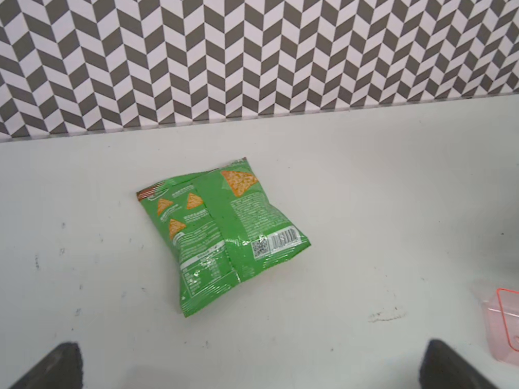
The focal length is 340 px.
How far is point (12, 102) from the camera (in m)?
0.451
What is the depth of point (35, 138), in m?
0.485
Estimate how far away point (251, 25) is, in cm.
44.0
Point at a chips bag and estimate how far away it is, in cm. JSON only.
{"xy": [228, 234], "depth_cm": 32.0}
